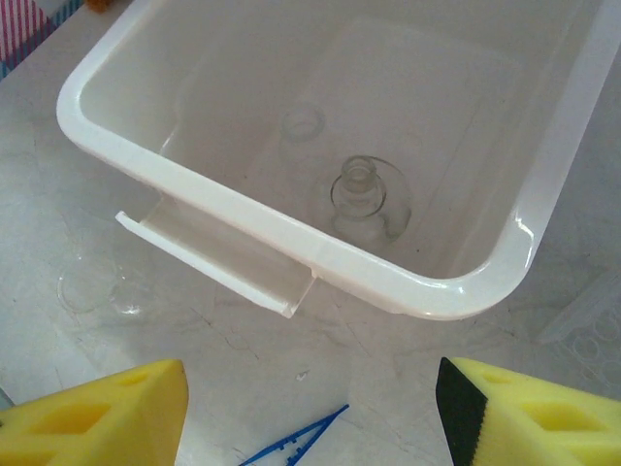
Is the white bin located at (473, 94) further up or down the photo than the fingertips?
Up.
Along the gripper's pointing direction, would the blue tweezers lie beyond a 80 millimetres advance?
Yep.
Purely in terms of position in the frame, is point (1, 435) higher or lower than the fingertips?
Lower.
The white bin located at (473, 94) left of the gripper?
Nope.
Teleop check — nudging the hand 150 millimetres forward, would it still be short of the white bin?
Yep.
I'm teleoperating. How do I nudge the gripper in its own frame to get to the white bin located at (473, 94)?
Right: 153 millimetres, then up: 33 millimetres, then forward: 309 millimetres.
